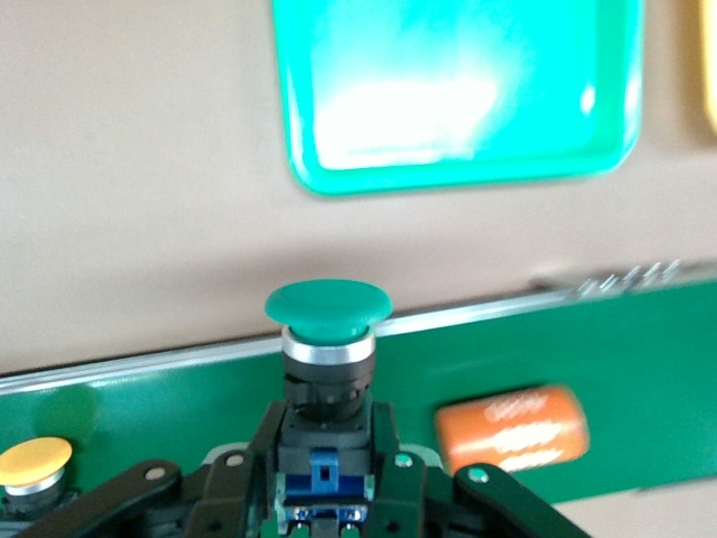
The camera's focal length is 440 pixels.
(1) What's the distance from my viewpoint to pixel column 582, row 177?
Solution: 33.7 cm
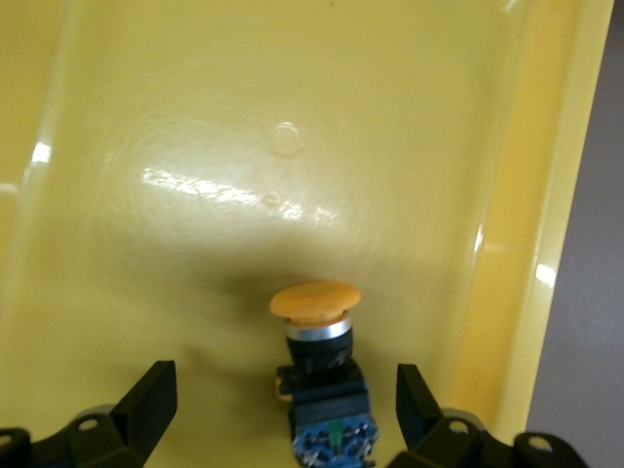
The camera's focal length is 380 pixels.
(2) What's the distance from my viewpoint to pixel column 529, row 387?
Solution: 17.3 cm
